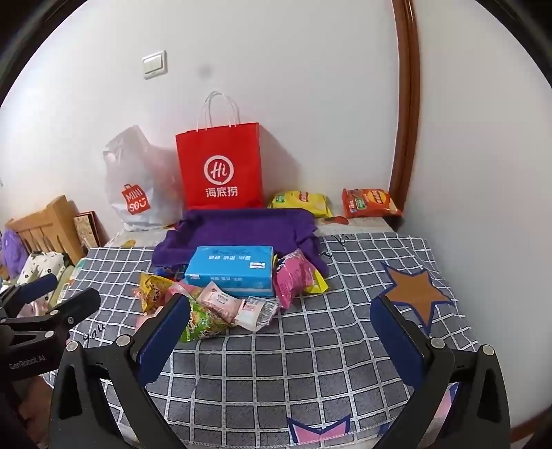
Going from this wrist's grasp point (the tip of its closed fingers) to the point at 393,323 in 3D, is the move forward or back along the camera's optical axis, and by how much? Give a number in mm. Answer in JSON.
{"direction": "back", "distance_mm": 50}

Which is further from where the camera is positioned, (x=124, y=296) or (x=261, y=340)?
(x=124, y=296)

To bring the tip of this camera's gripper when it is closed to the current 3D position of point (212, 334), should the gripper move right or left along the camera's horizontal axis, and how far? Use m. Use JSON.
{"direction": "left", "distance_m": 0.101}

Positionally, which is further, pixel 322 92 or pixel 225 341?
pixel 322 92

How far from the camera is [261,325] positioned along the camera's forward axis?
0.304 metres

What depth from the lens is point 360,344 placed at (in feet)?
0.884

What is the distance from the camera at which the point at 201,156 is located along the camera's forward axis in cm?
51.8

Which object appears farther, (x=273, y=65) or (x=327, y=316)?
(x=273, y=65)

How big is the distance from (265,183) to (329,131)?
0.878 feet

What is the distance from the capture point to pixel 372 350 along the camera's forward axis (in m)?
0.259

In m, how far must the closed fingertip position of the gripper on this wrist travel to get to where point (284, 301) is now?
0.211

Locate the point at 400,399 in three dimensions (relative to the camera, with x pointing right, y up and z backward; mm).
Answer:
(163, -222, -189)

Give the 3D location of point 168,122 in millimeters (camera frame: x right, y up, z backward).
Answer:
(-351, 355, -533)

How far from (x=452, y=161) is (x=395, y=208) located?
0.860 ft

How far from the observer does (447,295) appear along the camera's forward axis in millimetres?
334

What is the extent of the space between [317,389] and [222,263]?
256 millimetres

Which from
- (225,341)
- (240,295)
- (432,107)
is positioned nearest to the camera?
(225,341)

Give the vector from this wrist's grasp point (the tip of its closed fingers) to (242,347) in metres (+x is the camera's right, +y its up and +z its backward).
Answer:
(-0.055, -0.124, -0.143)

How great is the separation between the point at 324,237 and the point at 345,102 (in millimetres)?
417

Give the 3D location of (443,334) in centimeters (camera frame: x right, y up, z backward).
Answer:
(28.4, -17.2, -25.8)

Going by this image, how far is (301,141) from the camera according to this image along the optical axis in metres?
0.605

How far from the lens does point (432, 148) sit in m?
0.463

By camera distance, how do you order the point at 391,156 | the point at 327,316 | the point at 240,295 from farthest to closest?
the point at 391,156
the point at 240,295
the point at 327,316

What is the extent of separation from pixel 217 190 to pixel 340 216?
0.372 m

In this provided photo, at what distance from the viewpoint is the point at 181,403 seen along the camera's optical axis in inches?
7.68

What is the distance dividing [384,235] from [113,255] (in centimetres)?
73.4

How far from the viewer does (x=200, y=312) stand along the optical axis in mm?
284
